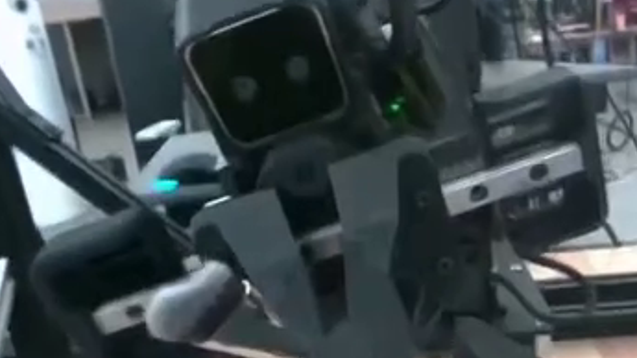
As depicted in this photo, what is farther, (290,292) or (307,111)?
(307,111)

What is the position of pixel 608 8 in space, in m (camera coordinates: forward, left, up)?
(4.015, -1.954, 1.147)

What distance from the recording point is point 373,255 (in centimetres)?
15.9

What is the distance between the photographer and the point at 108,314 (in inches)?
7.92

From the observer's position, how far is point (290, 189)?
184 millimetres

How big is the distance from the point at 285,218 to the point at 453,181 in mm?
59

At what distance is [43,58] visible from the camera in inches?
165.53

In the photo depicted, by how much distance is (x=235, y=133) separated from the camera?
186 millimetres

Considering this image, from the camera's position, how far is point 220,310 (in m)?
0.15

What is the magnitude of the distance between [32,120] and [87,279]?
30.1 centimetres

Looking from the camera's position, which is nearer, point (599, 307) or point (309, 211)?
point (309, 211)

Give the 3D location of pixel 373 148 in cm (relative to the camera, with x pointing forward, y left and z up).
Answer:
(19.4, -1.8, 0.9)

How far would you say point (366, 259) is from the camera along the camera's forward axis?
15.9 centimetres

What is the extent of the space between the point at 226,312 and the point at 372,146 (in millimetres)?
75

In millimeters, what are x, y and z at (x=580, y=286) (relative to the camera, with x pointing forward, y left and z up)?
(471, -214, -88)

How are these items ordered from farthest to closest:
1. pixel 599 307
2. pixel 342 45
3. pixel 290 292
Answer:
pixel 599 307
pixel 342 45
pixel 290 292

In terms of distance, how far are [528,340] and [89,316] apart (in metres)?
0.33

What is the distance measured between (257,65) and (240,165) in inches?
1.23

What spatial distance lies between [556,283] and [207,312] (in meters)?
0.41

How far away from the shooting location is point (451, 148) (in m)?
0.19

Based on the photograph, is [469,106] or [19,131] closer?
[469,106]

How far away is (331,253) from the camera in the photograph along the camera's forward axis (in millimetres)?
184

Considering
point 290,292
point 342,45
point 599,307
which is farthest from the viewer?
point 599,307
